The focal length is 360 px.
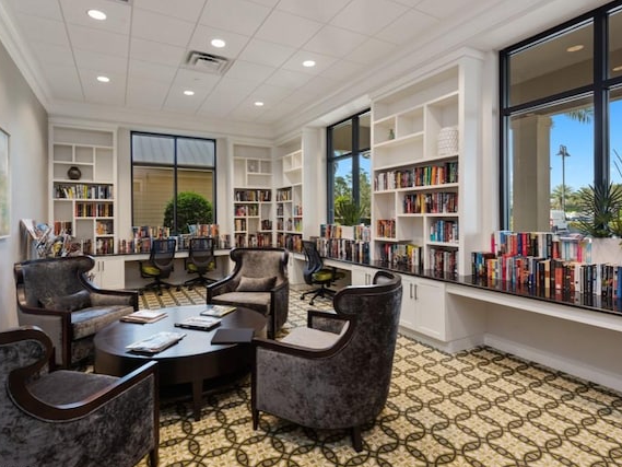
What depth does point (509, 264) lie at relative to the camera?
3398 mm

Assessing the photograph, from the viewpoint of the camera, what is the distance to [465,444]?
2.21 m

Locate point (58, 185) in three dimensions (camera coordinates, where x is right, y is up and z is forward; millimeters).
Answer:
(-4296, 818, 6031)

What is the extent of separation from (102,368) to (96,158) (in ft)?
16.8

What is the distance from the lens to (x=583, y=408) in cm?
264

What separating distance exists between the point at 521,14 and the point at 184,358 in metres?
3.81

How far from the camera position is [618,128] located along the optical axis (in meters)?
3.02

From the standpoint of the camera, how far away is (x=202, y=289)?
22.1ft

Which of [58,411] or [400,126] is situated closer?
[58,411]

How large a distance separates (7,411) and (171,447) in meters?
1.06

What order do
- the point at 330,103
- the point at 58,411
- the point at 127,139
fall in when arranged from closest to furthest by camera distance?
1. the point at 58,411
2. the point at 330,103
3. the point at 127,139

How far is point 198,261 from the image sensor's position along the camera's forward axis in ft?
21.8

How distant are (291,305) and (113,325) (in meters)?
2.87

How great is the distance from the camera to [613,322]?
2.41 m

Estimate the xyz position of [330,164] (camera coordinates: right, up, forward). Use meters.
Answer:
(0.35, 1.27, 6.69)

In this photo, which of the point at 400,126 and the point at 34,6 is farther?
the point at 400,126

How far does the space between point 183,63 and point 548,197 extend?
171 inches

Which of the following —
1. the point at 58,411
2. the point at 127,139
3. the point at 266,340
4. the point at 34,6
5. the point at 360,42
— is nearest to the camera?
the point at 58,411

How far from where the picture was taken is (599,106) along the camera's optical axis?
3.08m

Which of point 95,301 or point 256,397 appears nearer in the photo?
point 256,397

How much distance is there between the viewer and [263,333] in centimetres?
305

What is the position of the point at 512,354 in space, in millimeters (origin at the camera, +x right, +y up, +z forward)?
(1943, -1173, 3615)

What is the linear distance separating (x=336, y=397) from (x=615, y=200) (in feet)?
8.59
